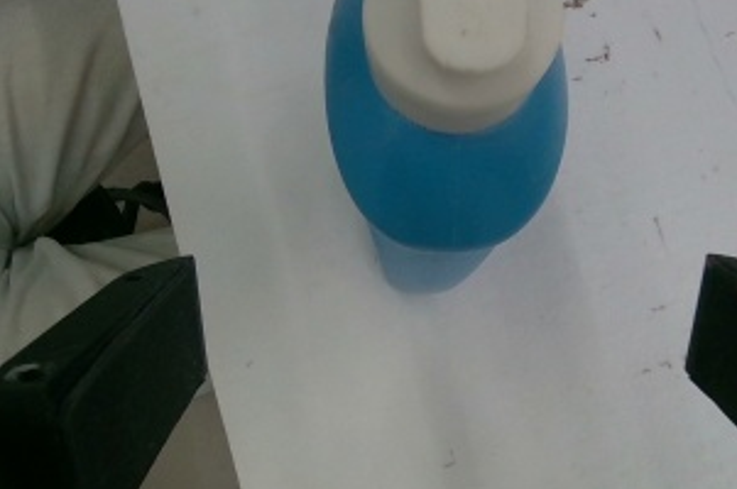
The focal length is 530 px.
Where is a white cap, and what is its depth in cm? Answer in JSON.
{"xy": [463, 8], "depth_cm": 7.7}
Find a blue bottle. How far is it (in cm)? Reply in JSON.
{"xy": [444, 72], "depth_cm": 7.8}
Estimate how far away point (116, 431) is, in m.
0.069
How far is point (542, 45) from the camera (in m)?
0.083
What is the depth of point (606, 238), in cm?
27.3
